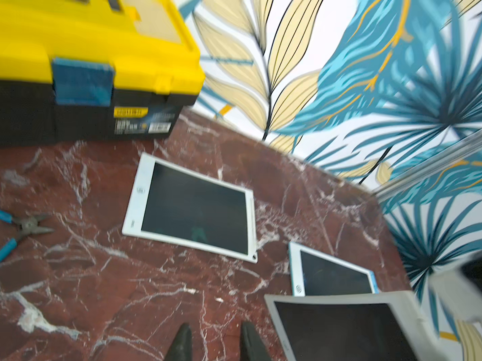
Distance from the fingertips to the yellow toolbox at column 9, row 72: 31.0 centimetres.
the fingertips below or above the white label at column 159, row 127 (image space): Below.
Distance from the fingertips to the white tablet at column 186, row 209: 33.2 centimetres.
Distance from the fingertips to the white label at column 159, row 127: 39.5 centimetres.
